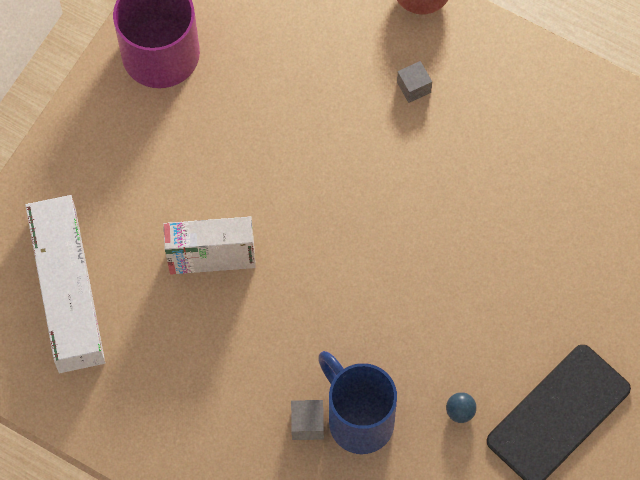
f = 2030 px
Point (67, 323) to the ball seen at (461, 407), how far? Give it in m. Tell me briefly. Roughly 0.41 m.
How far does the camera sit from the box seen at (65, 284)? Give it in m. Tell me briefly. 2.07 m from the camera.
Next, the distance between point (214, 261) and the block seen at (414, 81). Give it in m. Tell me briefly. roughly 0.29 m
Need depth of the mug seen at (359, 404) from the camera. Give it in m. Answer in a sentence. The mug seen at (359, 404) sits about 2.06 m away.
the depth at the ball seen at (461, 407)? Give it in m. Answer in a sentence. Its depth is about 2.03 m.
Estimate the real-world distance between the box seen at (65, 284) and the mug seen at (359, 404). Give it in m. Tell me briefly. Estimated: 0.32 m.
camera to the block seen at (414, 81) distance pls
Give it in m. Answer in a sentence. The depth is 2.17 m.
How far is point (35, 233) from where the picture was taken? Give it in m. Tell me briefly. Looks like 2.09 m.
